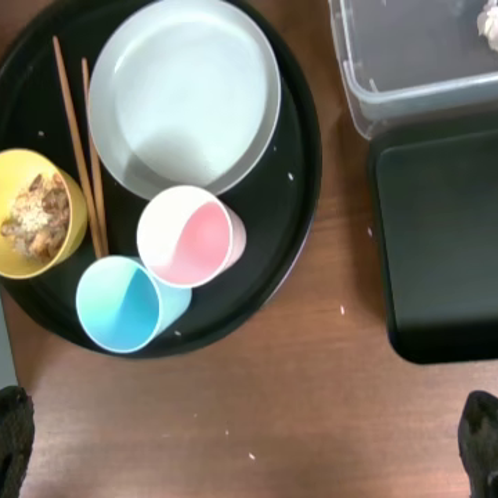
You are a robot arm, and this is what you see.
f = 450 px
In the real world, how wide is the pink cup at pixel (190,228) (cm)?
I'd put it at 7.8cm.
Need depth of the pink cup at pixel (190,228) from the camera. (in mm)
372mm or so.
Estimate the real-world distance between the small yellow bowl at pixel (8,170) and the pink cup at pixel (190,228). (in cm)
I'd say 20.9cm.
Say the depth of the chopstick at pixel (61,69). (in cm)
Around 45.3cm.
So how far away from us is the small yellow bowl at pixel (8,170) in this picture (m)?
Close to 0.442m.
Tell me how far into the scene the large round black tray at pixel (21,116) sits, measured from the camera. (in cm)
Around 47.0cm.
